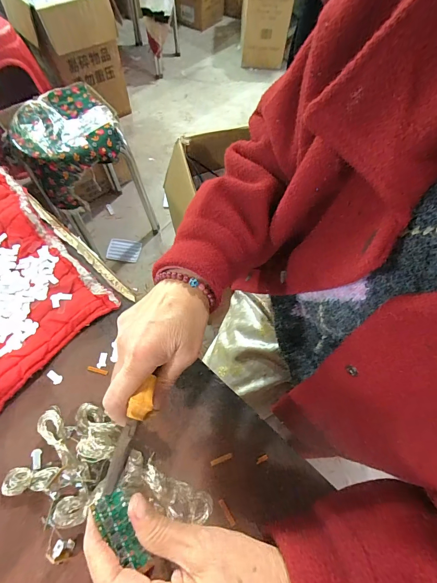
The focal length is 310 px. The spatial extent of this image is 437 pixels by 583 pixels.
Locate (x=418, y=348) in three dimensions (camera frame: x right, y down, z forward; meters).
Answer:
(0.150, 0.043, 0.229)

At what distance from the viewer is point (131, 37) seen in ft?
7.274

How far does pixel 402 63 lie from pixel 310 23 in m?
1.044

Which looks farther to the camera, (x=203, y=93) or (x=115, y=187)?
(x=203, y=93)

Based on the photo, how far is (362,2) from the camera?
0.609 ft

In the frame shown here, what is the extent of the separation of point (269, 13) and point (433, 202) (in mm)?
2206

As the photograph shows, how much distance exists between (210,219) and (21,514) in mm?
315

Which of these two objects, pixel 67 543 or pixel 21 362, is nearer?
pixel 67 543

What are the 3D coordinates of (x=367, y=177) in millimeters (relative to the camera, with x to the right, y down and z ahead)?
(93, -72, 191)

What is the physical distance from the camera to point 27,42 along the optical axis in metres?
1.287

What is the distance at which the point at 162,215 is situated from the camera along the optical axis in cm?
138.8

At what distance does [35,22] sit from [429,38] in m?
1.670

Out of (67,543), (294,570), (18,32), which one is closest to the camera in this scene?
(294,570)

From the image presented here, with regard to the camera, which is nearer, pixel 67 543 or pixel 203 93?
pixel 67 543

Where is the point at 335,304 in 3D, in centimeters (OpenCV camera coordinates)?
(10.8, 1.2, 28.2)

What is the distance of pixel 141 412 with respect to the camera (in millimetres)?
233

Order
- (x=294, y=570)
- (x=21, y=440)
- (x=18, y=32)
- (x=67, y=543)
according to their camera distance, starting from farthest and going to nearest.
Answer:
1. (x=18, y=32)
2. (x=21, y=440)
3. (x=67, y=543)
4. (x=294, y=570)

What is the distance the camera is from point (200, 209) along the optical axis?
11.10 inches

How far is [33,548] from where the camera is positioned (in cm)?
26.3

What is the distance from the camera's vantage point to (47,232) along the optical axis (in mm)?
403

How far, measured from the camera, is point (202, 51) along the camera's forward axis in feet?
7.067

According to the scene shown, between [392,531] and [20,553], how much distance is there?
11.89 inches

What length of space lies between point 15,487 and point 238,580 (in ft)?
0.686
